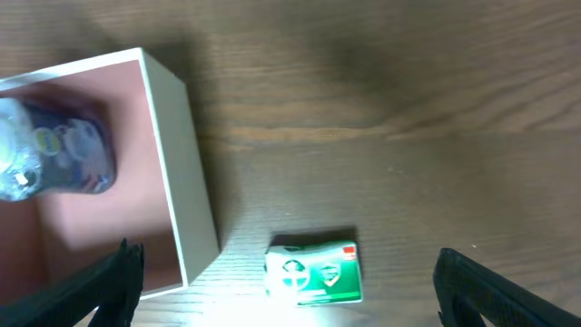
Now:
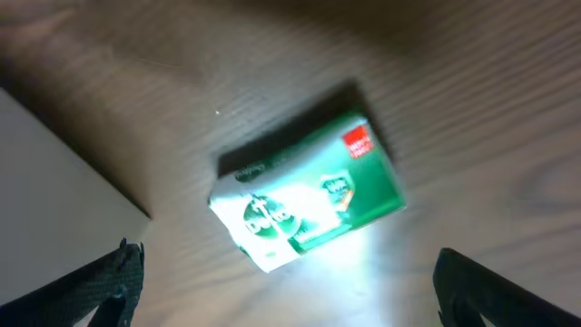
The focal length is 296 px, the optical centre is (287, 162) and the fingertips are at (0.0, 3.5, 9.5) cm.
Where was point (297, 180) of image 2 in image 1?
[314, 259]
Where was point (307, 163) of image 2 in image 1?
[322, 253]
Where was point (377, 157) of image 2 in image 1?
[355, 264]
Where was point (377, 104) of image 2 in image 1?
[362, 243]
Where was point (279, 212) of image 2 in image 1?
[299, 272]
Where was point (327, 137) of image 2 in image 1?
[336, 245]
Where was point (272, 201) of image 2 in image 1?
[299, 265]
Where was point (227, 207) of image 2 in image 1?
[275, 259]
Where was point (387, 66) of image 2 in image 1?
[372, 227]
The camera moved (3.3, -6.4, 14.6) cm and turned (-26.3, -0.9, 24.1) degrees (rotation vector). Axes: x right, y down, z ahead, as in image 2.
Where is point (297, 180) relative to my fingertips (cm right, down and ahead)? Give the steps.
Match in image 1: (314, 259)
Lens distortion: small
Corrected for the turn = (314, 259) rotated by (26.3, 0.9, -24.1) degrees = (326, 104)
Disparity in y = 104 - 180 = -76 px
Pixels from centre = 104 - 162 = -58 px
Depth = (focal length * move down - pixels from centre * move ahead) / disparity = (296 * (-6.4) - (-58) * 14.6) / (-76) = (-1894.4 - (-846.8)) / (-76) = -1047.6 / (-76) = 13.8 cm
Right of the camera = (x - centre x) * depth / focal length = (297 - 287) * 13.8 / 296 = 0.5 cm
Down from the camera = (y - centre y) * depth / focal length = (180 - 162) * 13.8 / 296 = 0.8 cm
Offset = (right, down, depth) - fingertips = (0.5, 0.8, 13.8) - (0.0, 3.5, 9.5) = (0.5, -2.7, 4.3) cm
Between the fingers? no
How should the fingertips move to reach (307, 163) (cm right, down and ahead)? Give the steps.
Match in image 1: (322, 253)
Lens distortion: small
Corrected for the turn = (322, 253) rotated by (26.3, 0.9, -24.1) degrees = (331, 95)
Disparity in y = 95 - 163 = -68 px
Pixels from centre = 95 - 162 = -67 px
Depth = (focal length * move down - pixels from centre * move ahead) / disparity = (296 * (-6.4) - (-67) * 14.6) / (-68) = (-1894.4 - (-978.2)) / (-68) = -916.2 / (-68) = 13.5 cm
Right of the camera = (x - centre x) * depth / focal length = (307 - 287) * 13.5 / 296 = 0.9 cm
Down from the camera = (y - centre y) * depth / focal length = (163 - 162) * 13.5 / 296 = 0.0 cm
Offset = (right, down, depth) - fingertips = (0.9, 0.0, 13.5) - (0.0, 3.5, 9.5) = (0.9, -3.5, 4.0) cm
Between the fingers? no
